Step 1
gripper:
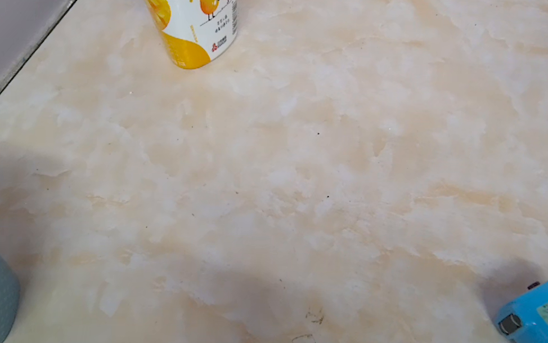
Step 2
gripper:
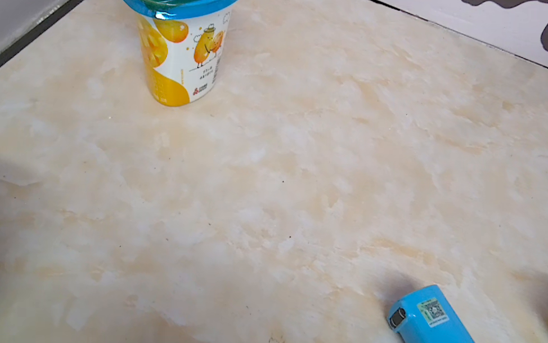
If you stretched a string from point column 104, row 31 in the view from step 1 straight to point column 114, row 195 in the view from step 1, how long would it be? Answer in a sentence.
The Euclidean distance from point column 104, row 31 in the view from step 1 to point column 114, row 195 in the view from step 1 measures 16.2 cm.

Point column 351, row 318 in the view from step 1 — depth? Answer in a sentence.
Point column 351, row 318 in the view from step 1 has a depth from the camera of 20.9 cm.

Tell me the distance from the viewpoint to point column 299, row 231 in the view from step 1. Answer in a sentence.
Looking through the camera, point column 299, row 231 in the view from step 1 is about 23.6 cm away.

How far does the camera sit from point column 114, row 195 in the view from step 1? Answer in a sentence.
From the lens, point column 114, row 195 in the view from step 1 is about 25.2 cm away.

